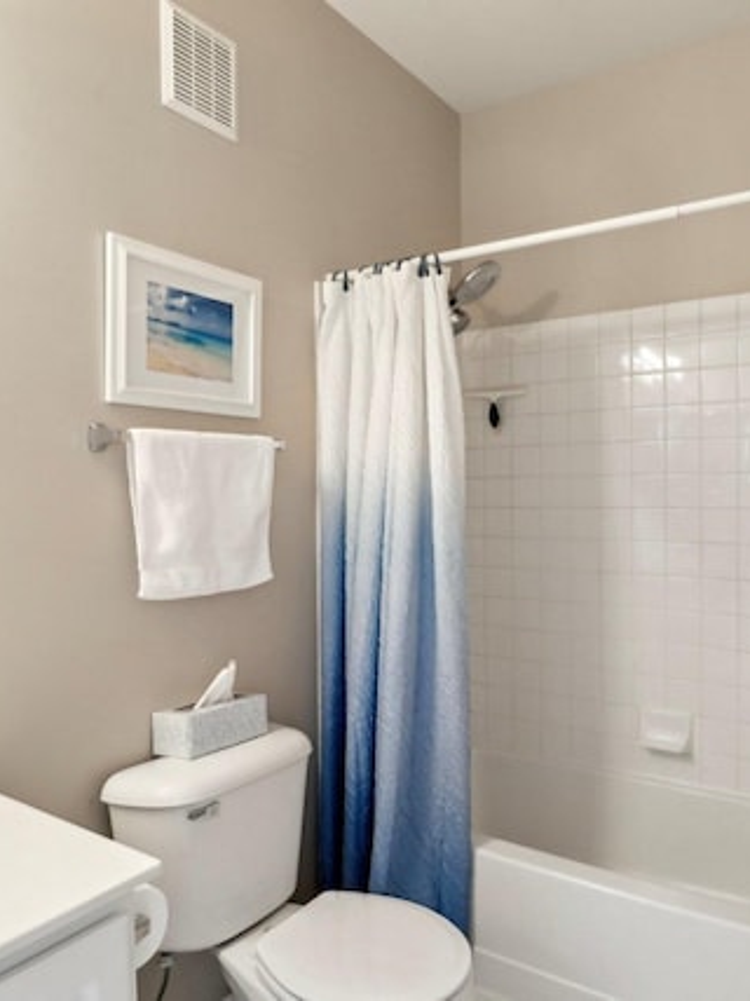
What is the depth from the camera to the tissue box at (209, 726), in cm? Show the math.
Edges: (151, 740), (267, 716)
Physical size across the view ≈ 25.0 cm
Size in the image = √((267 − 151)² + (740 − 716)²) = 118 px
Focal length ≈ 720 px
Distance from the camera = focal length × physical size / size in the image = 720 × 25.0 / 118 = 152.5 cm
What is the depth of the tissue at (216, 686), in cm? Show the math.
Edges: (236, 660), (195, 710)
Physical size across the view ≈ 14.1 cm
Size in the image = √((236 − 195)² + (710 − 660)²) = 65 px
Distance from the camera = focal length × physical size / size in the image = 720 × 14.1 / 65 = 156.2 cm
